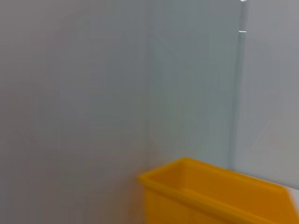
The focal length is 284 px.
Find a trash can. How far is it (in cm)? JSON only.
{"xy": [214, 196], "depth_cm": 51.1}
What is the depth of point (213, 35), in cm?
64.5
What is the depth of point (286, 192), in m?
0.437
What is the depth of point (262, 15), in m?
0.741
